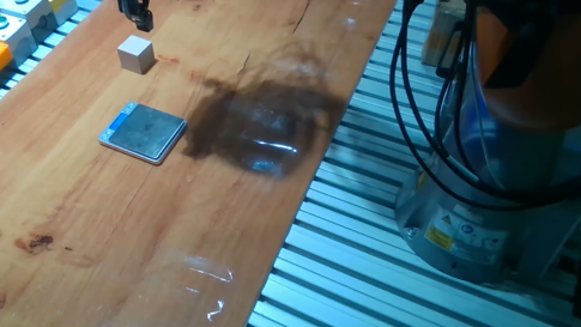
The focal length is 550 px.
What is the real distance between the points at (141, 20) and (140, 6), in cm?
2.4
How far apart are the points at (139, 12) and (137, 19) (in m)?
0.03
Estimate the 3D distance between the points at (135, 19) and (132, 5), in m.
0.04
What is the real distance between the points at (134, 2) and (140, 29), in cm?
6.2
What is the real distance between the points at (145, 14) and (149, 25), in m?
0.02
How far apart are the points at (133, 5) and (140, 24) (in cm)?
5.0
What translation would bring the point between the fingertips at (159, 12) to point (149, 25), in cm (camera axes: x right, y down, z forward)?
-1.1, 2.7, -3.9
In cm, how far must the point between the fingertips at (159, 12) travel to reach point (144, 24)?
5.4
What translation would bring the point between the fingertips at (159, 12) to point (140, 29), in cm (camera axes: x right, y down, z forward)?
-2.3, 3.3, -3.8
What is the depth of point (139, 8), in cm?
76.9
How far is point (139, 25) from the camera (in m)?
0.81
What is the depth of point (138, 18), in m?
0.80
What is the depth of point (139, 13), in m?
0.78
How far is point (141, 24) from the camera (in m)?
0.80
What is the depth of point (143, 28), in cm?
80.4
